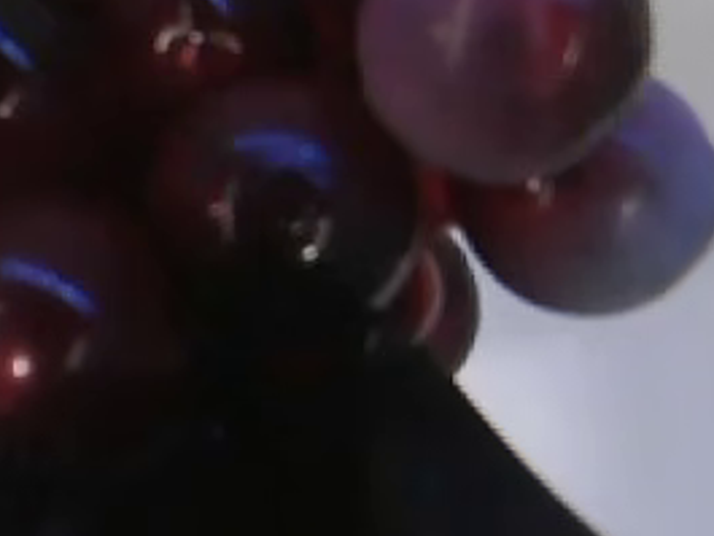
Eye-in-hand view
How distant is point <440, 138> from the grape at <157, 65> in centimeters?
=> about 2.3 centimetres
Quick one: depth of the grape at <157, 65> in centimeters?
=> about 9.7 centimetres
Quick one: how much further out is point <583, 399> than point <84, 249> in centimeters?
=> about 29.7 centimetres
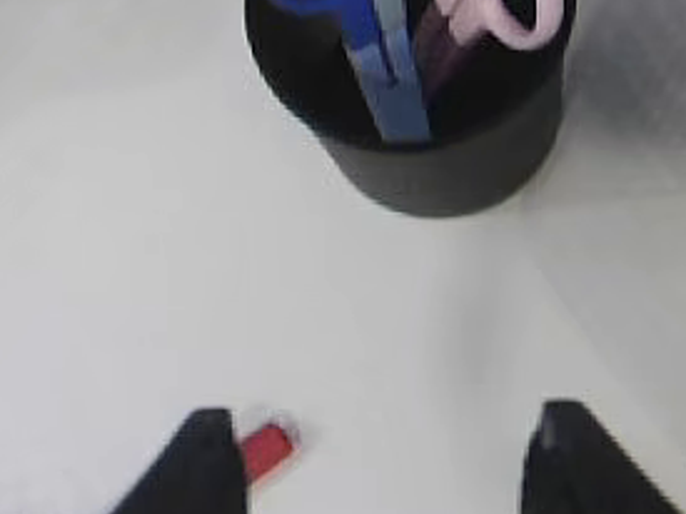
How distant is the pen holder at <447, 173> from point <407, 500> in centimeters?
=> about 11.5 centimetres
Quick one: depth of point <407, 500> in centimeters?
=> about 38.2 centimetres
Quick one: how much further out is point <98, 300> than point <555, 500> in centimeters?
=> about 30.9 centimetres
